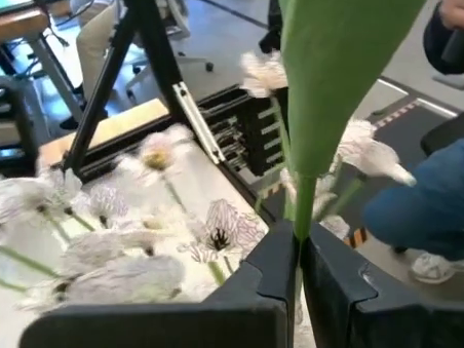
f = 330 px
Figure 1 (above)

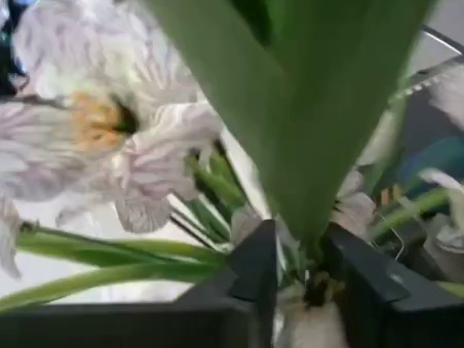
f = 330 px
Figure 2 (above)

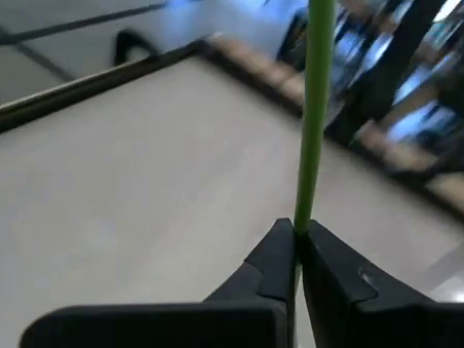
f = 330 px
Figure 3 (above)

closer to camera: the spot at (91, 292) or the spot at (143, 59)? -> Closer: the spot at (91, 292)
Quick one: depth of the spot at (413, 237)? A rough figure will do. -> That's 0.56 m.
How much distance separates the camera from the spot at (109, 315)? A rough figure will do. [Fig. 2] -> Estimated at 0.04 m.
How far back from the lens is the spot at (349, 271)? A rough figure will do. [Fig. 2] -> I'd estimate 0.07 m.
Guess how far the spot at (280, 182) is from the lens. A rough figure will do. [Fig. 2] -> 0.09 m.
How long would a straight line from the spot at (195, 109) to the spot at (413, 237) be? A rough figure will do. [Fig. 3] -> Just about 0.45 m.
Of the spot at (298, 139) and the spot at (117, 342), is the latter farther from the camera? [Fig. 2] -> no
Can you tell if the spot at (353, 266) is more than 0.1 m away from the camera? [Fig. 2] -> no
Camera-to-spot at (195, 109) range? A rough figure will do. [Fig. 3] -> 0.61 m or so.
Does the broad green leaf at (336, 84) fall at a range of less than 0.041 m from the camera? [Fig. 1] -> no
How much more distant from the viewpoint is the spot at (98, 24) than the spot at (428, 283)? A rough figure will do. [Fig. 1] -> Roughly 0.85 m.
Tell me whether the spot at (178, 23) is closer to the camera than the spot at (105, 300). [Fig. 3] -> no
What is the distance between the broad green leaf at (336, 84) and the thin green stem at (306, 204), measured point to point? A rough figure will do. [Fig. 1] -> Straight line: 0.04 m.
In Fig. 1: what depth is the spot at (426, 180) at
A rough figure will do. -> I'd say 0.80 m.
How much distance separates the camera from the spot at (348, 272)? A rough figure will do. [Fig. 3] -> Roughly 0.07 m from the viewpoint.
